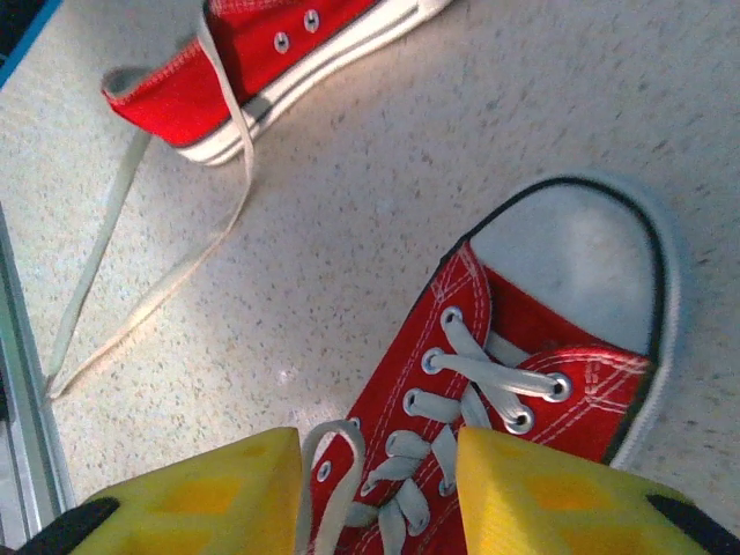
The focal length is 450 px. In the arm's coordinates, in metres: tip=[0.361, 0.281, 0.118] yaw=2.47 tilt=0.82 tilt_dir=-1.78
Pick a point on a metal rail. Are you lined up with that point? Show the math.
Metal rail: at (23, 382)
Going straight down, the gripper lands at: (491, 424)
Offset right in the picture ≈ -0.366 m
Offset up in the picture ≈ 0.025 m
Picture right, in the arm's axes = (cos(yaw), sin(yaw)) = (cos(2.47), sin(2.47)) = (-0.783, 0.622)
Picture up, in the arm's axes = (-sin(yaw), cos(yaw)) = (-0.622, -0.783)
Move = offset right × picture right + offset up × picture up = -0.366 × (-0.783, 0.622) + 0.025 × (-0.622, -0.783) = (0.271, -0.247) m
Target = tip + move = (0.361, 0.281) + (0.271, -0.247) = (0.632, 0.034) m
Distance to move = √(0.271² + (-0.247)²) = 0.367 m
Lined up (within 0.02 m)? 0.367 ≥ 0.02, so no
